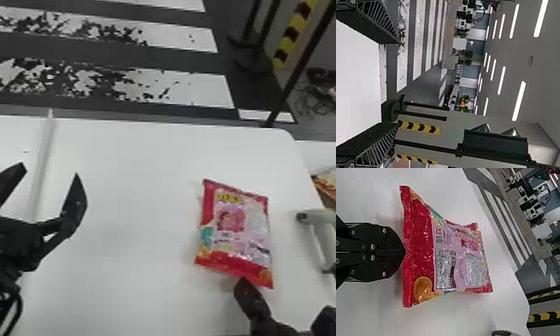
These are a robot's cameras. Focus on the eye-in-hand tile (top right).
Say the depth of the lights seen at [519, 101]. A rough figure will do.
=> 4.1 metres
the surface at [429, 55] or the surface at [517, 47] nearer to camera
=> The surface at [429, 55]
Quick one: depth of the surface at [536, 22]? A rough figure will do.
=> 3.8 metres
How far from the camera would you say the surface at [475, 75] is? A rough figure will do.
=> 14.7 metres
